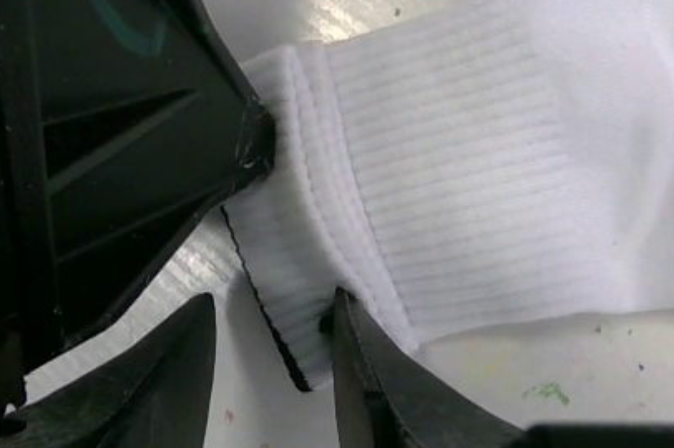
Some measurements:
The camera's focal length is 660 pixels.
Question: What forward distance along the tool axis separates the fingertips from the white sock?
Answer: 0.030 metres.

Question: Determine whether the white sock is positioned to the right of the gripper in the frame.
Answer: Yes.

